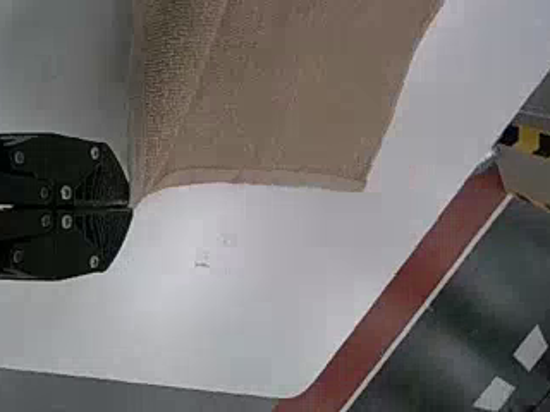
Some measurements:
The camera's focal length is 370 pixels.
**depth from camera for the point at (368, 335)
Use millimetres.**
Around 2534 millimetres.

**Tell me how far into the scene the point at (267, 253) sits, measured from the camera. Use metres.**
About 0.398 metres.

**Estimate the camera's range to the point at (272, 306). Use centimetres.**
Depth: 44.0 centimetres.

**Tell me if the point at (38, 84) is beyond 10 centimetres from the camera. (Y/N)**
Y

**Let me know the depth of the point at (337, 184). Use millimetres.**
It's roughly 399 millimetres from the lens.

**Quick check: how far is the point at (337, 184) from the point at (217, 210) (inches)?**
Best guess: 5.4 inches.

